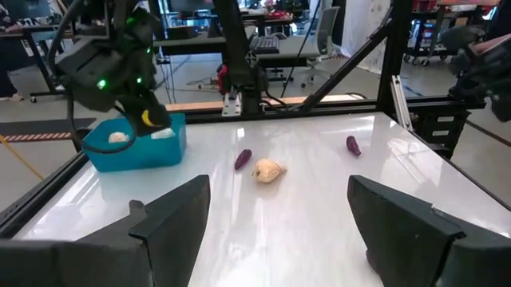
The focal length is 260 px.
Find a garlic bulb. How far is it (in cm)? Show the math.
Position in the image: (267, 171)
Opposite edges: (255, 167), (277, 176)
Span in the image = sqrt((277 - 255)^2 + (176 - 167)^2) = 24 px
Actual span ≈ 4.3 cm
Depth = focal length * actual span / span in the image = 260 * 4.3 / 24 = 46.6 cm
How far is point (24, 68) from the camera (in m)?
3.99
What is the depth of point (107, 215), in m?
0.41
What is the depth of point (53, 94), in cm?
385.8
